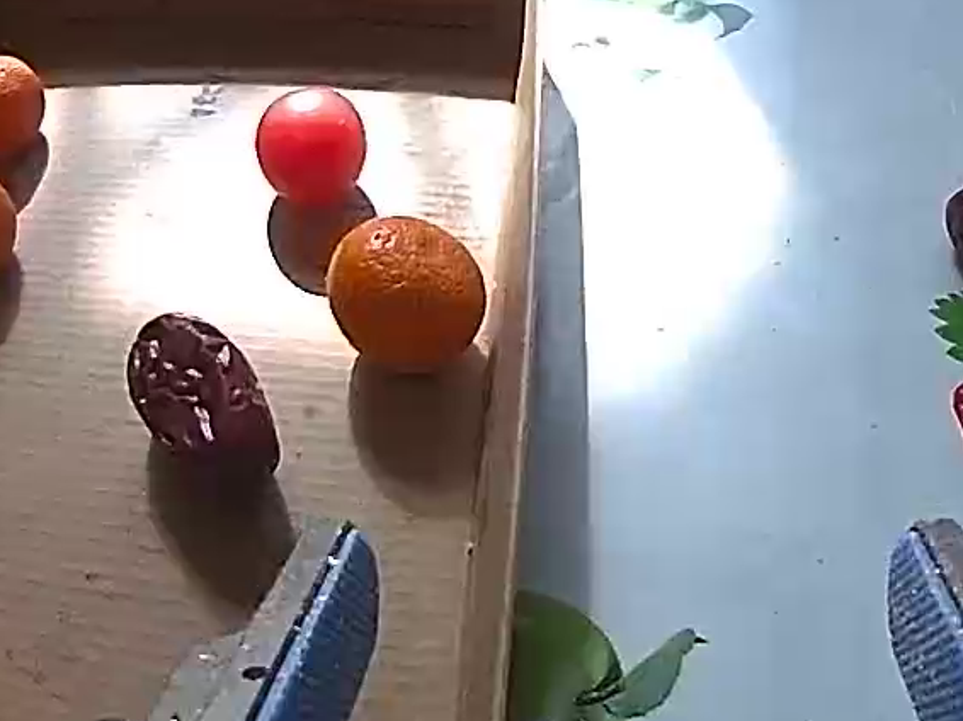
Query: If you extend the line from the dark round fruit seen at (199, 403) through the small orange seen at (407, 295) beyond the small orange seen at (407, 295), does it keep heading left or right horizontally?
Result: Right
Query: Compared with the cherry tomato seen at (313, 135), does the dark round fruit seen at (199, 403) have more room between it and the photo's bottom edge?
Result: No
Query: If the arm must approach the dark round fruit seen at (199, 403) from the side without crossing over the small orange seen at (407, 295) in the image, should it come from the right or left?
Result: Left
